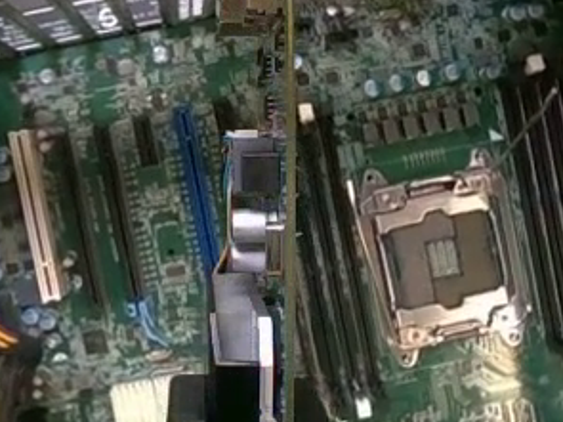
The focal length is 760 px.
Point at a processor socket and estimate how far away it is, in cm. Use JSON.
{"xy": [441, 254], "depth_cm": 38.0}
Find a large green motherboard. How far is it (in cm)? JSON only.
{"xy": [407, 63], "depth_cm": 37.9}
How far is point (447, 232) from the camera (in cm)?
38.0
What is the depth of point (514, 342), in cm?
38.2
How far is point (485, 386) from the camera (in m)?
0.383
